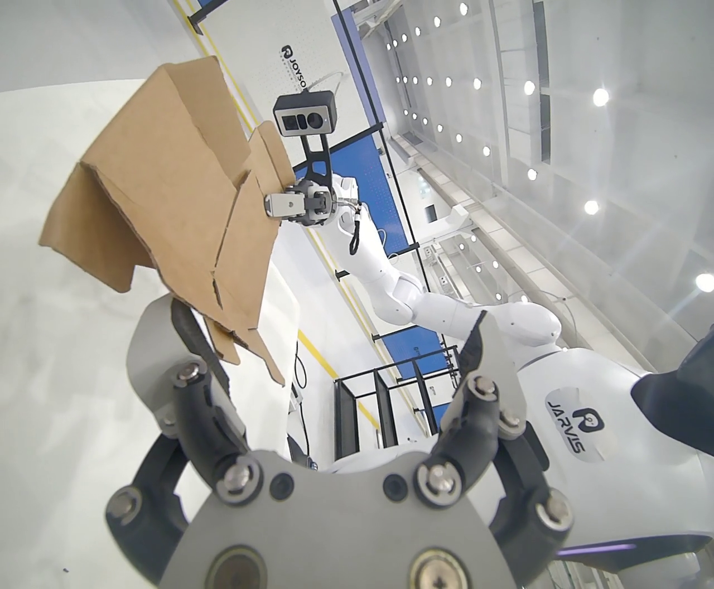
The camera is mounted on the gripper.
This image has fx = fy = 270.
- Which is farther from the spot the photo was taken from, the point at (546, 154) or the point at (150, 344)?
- the point at (546, 154)
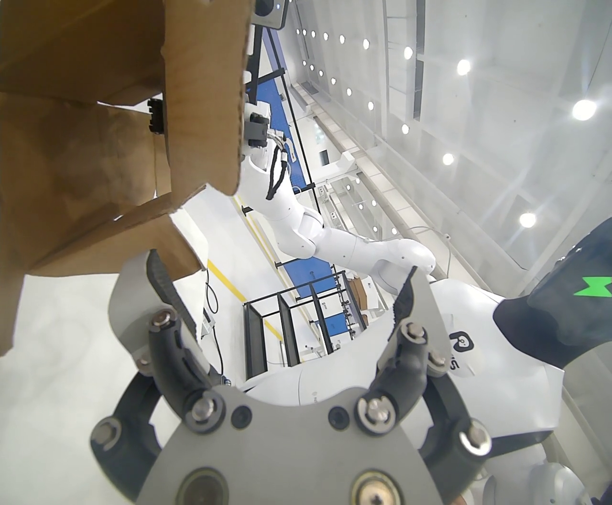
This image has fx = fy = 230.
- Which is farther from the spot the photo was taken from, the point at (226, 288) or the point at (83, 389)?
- the point at (226, 288)
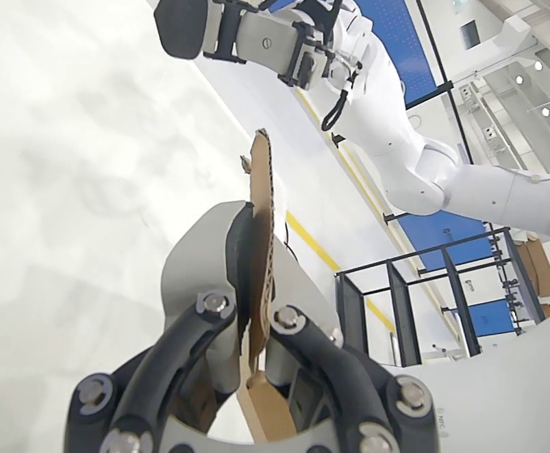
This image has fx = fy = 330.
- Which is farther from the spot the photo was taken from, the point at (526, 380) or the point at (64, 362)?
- the point at (526, 380)
